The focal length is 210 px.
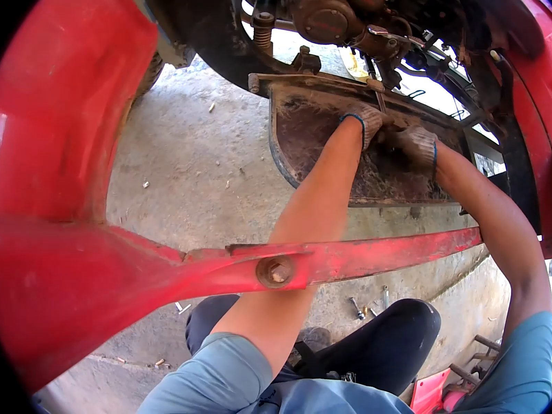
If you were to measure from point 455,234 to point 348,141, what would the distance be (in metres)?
0.212

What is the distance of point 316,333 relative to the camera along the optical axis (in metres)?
0.604

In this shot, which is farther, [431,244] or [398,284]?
[398,284]

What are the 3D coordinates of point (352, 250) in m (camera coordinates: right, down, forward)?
(0.052, 0.030, 0.136)

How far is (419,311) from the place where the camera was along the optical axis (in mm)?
302

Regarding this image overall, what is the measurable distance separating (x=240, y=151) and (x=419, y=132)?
0.530 meters

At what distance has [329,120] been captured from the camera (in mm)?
409

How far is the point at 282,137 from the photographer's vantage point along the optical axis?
382 mm

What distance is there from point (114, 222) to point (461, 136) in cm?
121.9

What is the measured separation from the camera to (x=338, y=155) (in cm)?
30.2

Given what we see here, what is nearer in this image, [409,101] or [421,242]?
[421,242]

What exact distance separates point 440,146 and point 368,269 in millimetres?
269

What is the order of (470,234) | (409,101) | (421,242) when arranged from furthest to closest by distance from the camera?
(409,101)
(470,234)
(421,242)

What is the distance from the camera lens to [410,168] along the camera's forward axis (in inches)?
13.44

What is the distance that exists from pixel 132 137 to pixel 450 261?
1.556 meters

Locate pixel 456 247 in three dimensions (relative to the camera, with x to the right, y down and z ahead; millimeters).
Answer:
(209, 50, 178)

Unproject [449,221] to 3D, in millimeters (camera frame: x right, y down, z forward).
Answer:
(898, 81, 833)

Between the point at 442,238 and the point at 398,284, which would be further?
the point at 398,284

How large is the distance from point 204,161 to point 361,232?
1.920 ft

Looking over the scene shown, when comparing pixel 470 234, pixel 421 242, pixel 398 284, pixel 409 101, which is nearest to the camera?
pixel 421 242

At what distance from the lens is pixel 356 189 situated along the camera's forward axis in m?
0.392

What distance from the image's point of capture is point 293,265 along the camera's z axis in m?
0.122

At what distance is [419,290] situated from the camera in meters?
0.730
